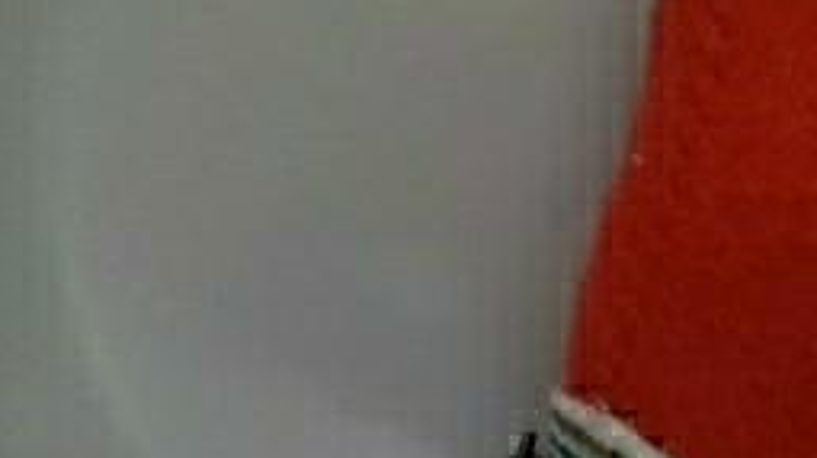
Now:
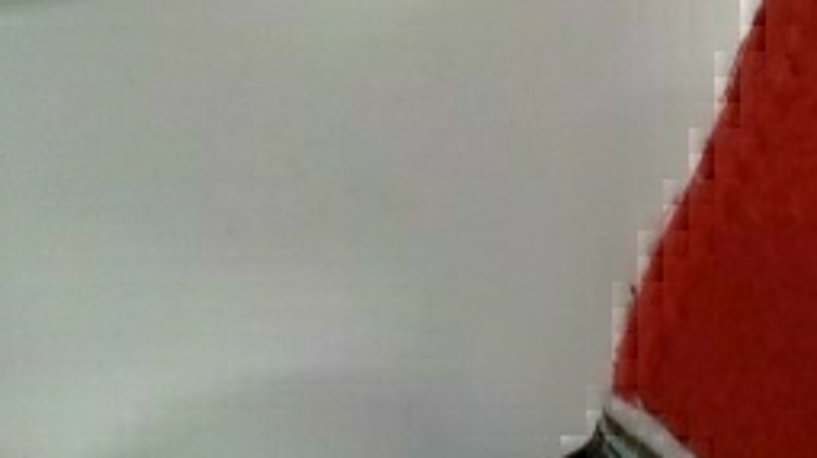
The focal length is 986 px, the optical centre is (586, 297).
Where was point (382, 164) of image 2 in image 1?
out of view
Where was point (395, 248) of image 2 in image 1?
out of view
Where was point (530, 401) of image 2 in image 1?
out of view
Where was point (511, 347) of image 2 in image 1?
out of view
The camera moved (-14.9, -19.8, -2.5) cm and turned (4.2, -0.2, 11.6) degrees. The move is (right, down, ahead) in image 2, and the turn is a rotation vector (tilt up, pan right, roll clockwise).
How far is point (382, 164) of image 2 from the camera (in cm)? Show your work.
Match in image 1: out of view, so can't triangulate
Depth ≈ 23.3 cm
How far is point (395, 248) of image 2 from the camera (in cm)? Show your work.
Match in image 1: out of view, so can't triangulate
Depth ≈ 23.3 cm
